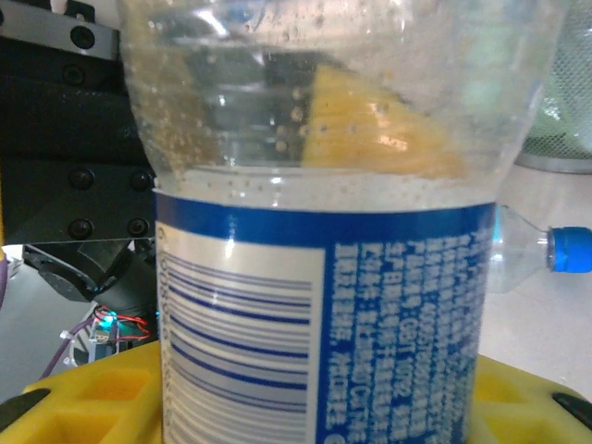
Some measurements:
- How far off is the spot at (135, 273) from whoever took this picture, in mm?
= 373
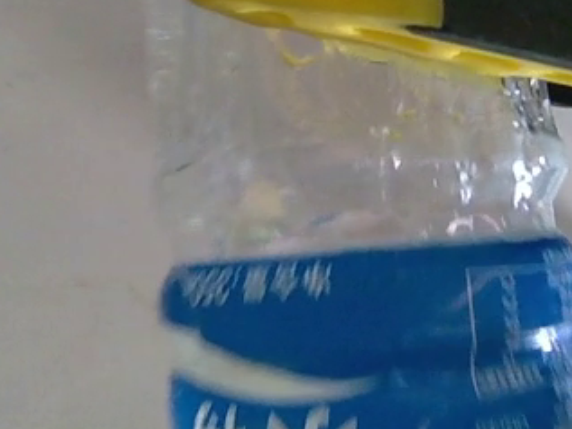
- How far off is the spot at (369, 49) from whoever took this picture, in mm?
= 89
